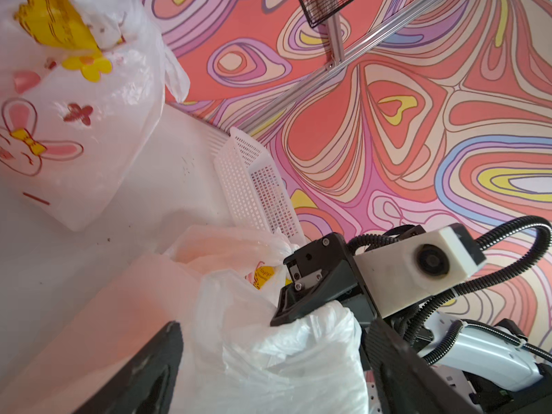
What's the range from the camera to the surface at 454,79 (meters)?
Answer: Looks like 0.664 m.
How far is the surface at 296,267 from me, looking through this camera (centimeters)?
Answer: It's 23.0 cm away.
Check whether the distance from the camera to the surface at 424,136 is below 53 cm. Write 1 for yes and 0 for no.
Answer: 0
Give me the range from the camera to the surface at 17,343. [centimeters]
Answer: Approximately 20.7 cm.
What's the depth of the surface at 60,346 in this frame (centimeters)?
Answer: Depth: 23.0 cm.
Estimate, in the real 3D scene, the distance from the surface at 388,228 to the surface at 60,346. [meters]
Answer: Estimated: 0.741 m.
